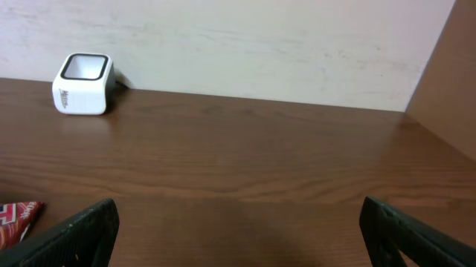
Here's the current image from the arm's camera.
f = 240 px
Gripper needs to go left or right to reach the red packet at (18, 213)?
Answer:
Left.
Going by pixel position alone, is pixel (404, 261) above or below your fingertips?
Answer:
Below.
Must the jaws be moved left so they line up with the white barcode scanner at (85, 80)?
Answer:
Yes.
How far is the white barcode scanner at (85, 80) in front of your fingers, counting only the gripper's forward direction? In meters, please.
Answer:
0.351m.
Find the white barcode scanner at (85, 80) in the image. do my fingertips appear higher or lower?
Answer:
Lower.
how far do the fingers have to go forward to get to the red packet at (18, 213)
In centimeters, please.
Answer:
11.0cm.
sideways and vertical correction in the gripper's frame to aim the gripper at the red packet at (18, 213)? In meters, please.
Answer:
Left by 0.217m, then down by 0.102m.
